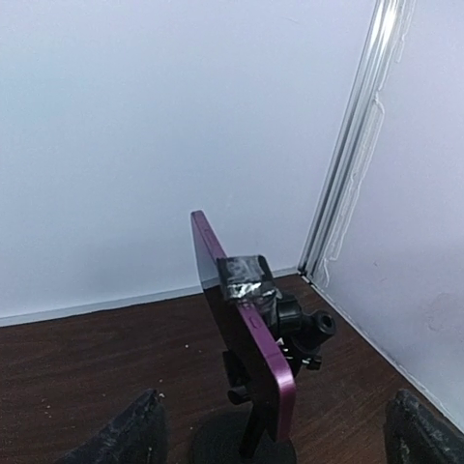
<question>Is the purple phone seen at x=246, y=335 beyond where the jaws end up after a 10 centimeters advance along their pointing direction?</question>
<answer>no</answer>
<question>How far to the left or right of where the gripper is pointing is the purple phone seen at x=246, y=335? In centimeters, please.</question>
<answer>Should be 1.3 centimeters to the left.</answer>
